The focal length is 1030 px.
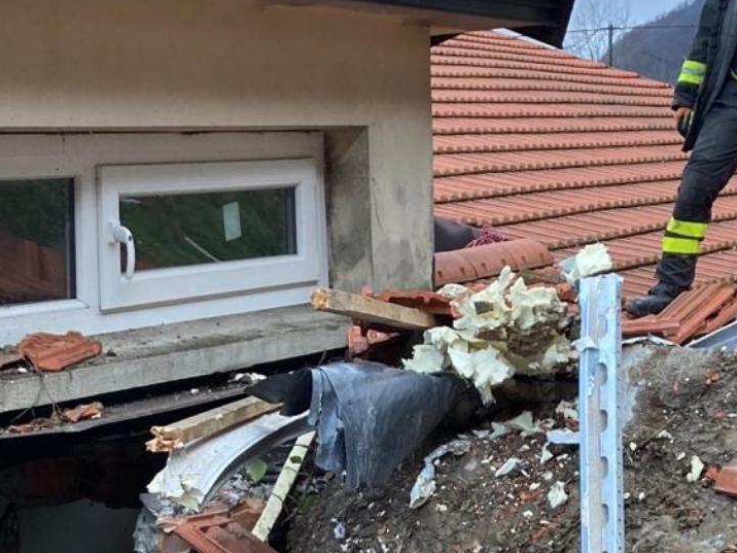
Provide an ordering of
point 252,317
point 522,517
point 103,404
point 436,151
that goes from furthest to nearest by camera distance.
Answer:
1. point 436,151
2. point 252,317
3. point 103,404
4. point 522,517

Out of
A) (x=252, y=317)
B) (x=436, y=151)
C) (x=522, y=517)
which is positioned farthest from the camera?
(x=436, y=151)

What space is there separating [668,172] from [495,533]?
17.6ft

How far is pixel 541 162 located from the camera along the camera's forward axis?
7.03 metres

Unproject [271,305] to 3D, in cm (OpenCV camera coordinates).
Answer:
(-40, 12, 425)

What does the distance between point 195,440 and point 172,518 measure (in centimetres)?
73

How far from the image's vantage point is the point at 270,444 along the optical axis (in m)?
3.36

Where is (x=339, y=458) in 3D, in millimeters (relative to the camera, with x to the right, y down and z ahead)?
(-85, 537, 3046)

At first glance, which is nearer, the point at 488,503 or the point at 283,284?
the point at 488,503

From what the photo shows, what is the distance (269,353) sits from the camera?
4.00 m

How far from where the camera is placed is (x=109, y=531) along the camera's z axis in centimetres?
506

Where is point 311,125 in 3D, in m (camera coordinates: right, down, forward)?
(-0.23, -0.61, 4.17)

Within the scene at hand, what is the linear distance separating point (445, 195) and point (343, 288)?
185 centimetres

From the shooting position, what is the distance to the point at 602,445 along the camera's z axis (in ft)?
7.62

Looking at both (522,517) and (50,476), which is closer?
(522,517)

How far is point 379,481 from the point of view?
10.3 feet

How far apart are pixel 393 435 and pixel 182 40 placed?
1.60 metres

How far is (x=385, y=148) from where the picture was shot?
439cm

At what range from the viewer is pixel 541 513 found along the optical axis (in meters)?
2.86

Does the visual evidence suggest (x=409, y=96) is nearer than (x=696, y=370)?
No

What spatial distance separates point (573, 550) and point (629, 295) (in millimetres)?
2346

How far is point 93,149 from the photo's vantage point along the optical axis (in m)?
3.63

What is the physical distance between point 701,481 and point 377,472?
3.07ft
